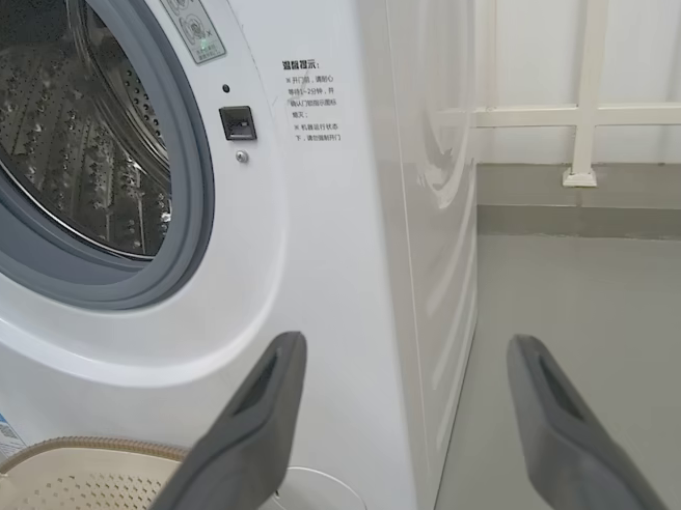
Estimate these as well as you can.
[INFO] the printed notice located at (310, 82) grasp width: 1.2 inches
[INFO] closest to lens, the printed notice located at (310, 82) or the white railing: The printed notice
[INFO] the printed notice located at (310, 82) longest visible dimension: 1.8 inches
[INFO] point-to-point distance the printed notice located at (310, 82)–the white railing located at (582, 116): 35.6 inches
